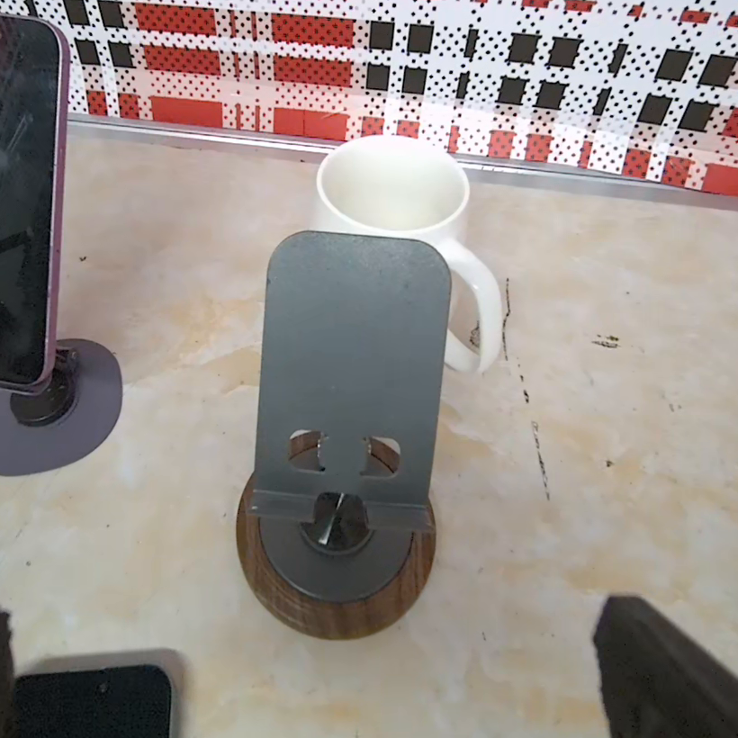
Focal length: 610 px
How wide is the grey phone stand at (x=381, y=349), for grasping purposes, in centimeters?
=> Around 6.7 cm across.
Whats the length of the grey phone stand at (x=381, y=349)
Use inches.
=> Roughly 6.3 in at its longest.
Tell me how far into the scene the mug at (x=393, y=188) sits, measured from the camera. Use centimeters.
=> Depth: 35.7 cm.
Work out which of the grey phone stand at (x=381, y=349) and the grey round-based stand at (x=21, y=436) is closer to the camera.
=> That would be the grey phone stand.
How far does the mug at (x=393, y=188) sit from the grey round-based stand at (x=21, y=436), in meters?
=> I'd say 0.243 m.
